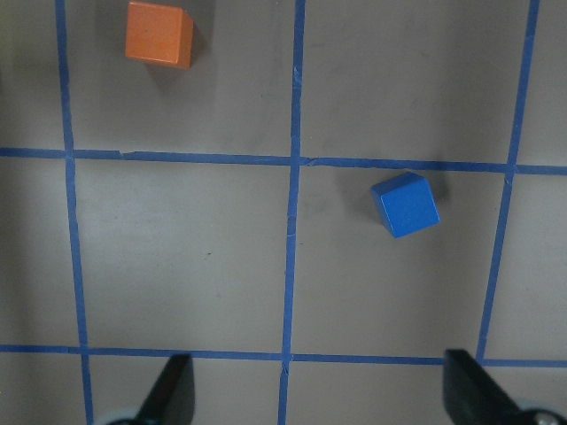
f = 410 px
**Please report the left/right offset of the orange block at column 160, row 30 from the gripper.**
12.6 cm left

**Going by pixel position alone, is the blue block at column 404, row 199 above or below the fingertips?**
above

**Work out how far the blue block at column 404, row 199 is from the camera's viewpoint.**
about 40.8 cm

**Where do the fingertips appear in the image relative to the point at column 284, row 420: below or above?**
above

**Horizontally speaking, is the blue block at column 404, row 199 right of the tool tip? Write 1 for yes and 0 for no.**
1

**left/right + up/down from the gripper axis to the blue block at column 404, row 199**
10.5 cm right and 4.3 cm up

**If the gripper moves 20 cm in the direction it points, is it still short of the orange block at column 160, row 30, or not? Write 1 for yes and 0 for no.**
1

